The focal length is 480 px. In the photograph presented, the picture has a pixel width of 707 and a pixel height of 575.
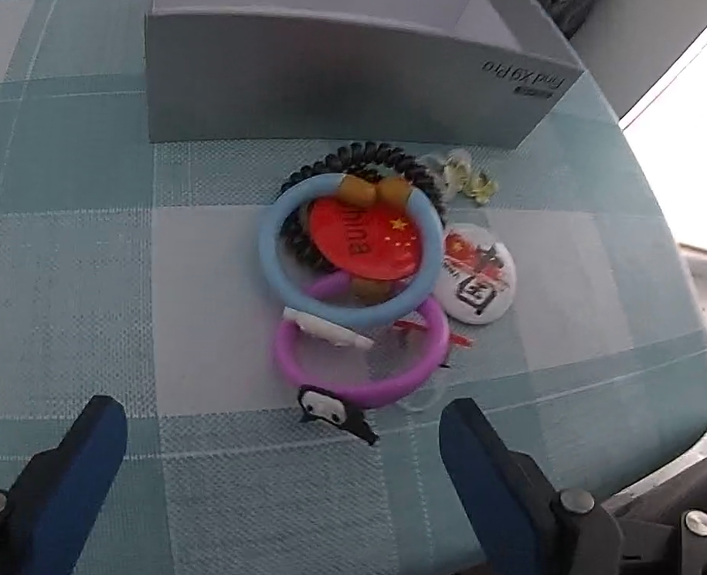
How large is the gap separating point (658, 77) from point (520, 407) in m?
0.424

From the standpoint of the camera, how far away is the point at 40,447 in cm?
11.4

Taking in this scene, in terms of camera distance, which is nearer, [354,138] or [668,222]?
[354,138]

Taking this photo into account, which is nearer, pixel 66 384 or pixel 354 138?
pixel 66 384

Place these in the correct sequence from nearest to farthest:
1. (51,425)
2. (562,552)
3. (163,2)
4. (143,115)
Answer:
1. (562,552)
2. (51,425)
3. (143,115)
4. (163,2)

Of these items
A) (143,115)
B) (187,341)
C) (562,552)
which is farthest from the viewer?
(143,115)

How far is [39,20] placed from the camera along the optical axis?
0.564 feet

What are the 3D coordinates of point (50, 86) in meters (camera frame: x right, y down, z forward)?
(-0.127, -0.088, 0.161)

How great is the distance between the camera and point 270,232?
15.3cm

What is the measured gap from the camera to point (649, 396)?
200 mm

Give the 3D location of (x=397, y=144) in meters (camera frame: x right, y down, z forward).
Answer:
(0.021, -0.064, 0.208)

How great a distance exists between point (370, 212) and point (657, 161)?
22.27 inches

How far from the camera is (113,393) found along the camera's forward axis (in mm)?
129

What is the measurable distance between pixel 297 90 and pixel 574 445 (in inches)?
7.04

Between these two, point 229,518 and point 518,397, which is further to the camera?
point 518,397

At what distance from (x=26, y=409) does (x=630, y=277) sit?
27.5cm

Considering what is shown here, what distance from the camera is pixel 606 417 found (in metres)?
0.187

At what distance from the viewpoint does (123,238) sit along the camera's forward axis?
0.149 metres

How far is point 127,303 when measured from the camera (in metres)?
0.142

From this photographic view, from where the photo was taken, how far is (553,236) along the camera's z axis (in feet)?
0.710

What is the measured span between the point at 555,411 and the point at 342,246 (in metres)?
0.112

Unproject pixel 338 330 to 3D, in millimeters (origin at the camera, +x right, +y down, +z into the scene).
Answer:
(-4, 13, 141)

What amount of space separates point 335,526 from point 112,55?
21.2 centimetres
